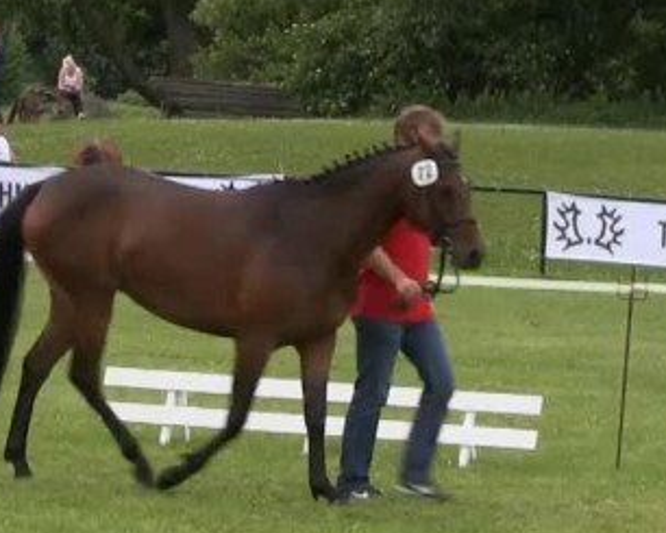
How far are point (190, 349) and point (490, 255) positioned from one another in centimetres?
984

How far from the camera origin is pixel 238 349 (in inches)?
468

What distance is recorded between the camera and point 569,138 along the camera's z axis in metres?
37.2

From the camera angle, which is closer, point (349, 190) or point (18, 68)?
point (349, 190)

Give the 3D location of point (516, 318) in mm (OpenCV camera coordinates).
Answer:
(1887, 536, 23262)

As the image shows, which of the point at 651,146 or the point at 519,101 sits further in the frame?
the point at 519,101

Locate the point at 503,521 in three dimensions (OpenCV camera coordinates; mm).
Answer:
(874, 1302, 11598)

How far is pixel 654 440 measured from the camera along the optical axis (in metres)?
14.9

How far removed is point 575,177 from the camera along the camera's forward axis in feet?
112

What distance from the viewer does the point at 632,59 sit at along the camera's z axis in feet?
152

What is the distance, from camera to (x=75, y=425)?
1464 cm

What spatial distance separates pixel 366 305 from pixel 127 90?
6097 centimetres

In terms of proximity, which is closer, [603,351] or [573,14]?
[603,351]

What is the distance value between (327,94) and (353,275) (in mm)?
36154

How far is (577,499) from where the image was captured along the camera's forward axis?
12432 millimetres

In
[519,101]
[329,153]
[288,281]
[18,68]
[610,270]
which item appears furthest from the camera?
[18,68]

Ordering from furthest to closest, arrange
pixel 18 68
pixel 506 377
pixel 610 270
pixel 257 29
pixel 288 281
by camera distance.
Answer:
pixel 18 68 → pixel 257 29 → pixel 610 270 → pixel 506 377 → pixel 288 281

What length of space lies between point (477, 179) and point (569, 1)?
43.5ft

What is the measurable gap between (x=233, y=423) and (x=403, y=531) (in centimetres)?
121

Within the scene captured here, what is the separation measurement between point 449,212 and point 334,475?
2169 millimetres

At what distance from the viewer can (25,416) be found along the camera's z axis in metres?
12.5

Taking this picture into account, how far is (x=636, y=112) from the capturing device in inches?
1694

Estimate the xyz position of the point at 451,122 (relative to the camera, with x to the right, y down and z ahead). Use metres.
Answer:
(2.20, -2.66, 41.98)
